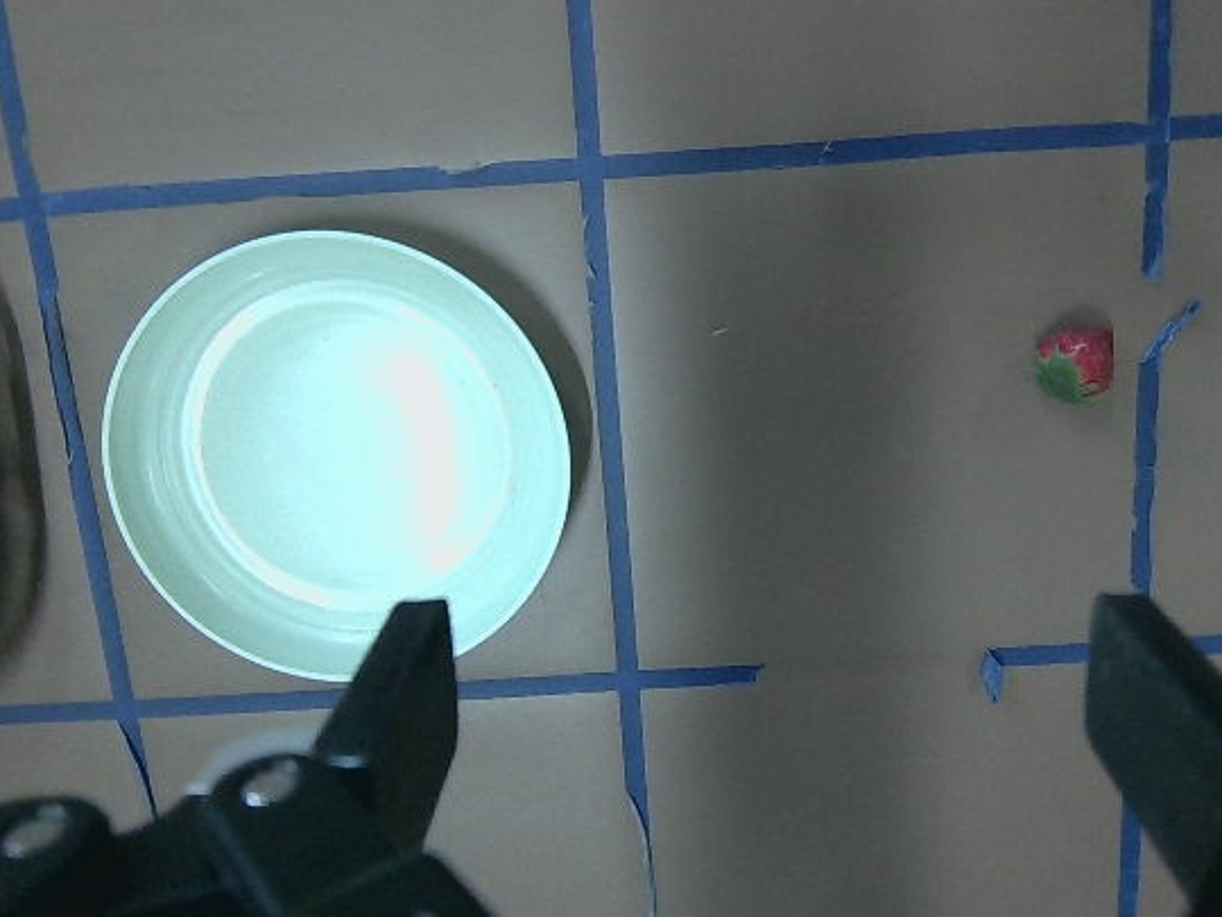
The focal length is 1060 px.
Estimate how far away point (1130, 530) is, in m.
0.483
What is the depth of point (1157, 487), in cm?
47.9
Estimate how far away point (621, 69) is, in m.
0.437
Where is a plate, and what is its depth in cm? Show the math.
Pixel: (336, 435)
Edges: (112, 503), (556, 400)
Apparent size = √((556 - 112)² + (503 - 400)²) = 456 px
True size ≈ 19.6 cm
Depth = focal length × true size / apparent size = 1060 × 19.6 / 456 = 45.6 cm
